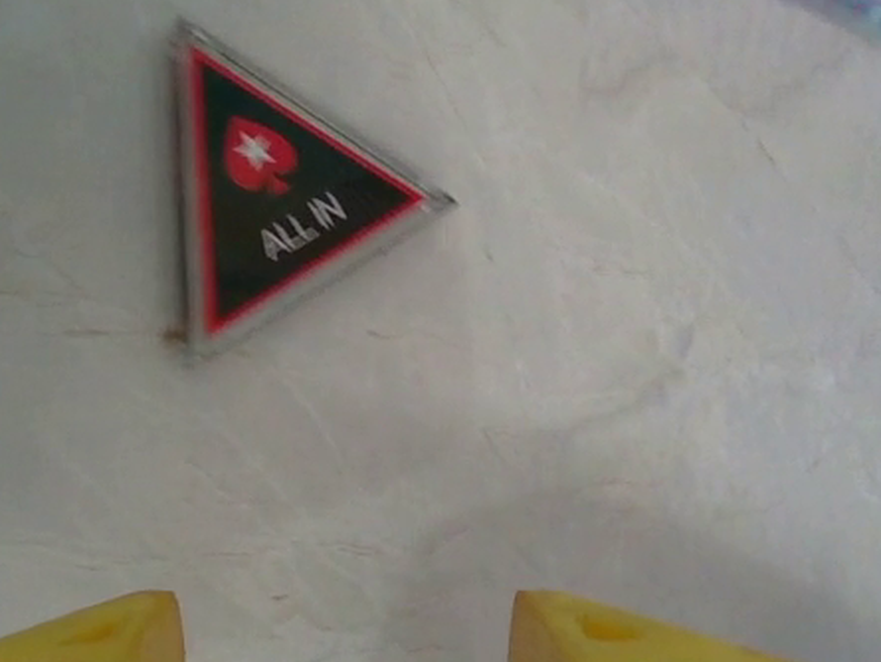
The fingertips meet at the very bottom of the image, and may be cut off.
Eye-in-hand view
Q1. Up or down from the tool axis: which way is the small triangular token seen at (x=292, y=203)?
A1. up

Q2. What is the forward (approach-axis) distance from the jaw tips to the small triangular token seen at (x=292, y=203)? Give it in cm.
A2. 8.6 centimeters

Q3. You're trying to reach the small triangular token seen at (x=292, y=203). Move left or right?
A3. left

